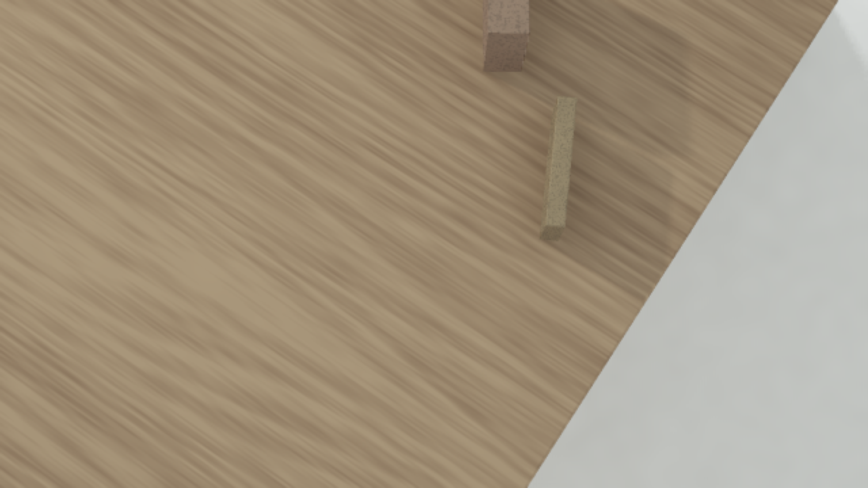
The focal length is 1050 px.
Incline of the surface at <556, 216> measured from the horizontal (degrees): 0°
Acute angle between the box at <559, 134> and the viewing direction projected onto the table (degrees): 6°
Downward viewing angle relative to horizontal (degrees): 77°
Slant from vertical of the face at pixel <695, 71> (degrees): 90°
